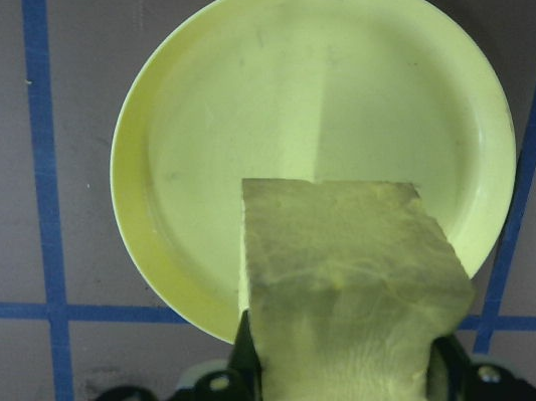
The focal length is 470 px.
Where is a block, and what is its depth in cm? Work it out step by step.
Location: (346, 280)
Opposite edges: (247, 289), (473, 289)
Size in the image = 473 − 247 = 226 px
Physical size ≈ 5.7 cm
Distance from the camera = focal length × physical size ÷ size in the image = 470 × 5.7 ÷ 226 = 11.9 cm
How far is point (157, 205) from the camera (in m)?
0.225
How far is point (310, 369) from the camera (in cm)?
12.4
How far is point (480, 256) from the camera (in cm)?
23.2
